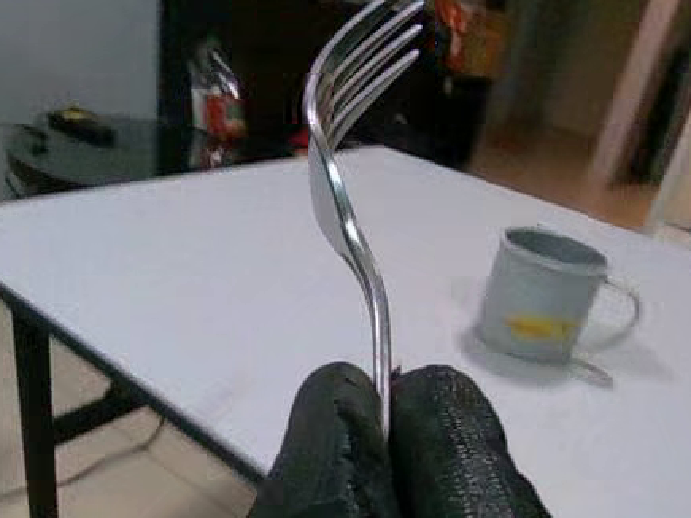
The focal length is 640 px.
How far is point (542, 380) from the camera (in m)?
0.451
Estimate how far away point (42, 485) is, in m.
0.660
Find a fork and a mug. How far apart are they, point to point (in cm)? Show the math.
Fork: at (367, 54), depth ≈ 13.0 cm
Mug: at (547, 280), depth ≈ 41.6 cm
Offset in the image plane ≈ 13.3 cm
Depth offset = 41.6 − 13.0 = 28.6 cm
Distance = √(offset in the image plane² + depth offset²) = √(13.3² + 28.6²) = 31.5 cm
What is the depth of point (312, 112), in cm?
11.1
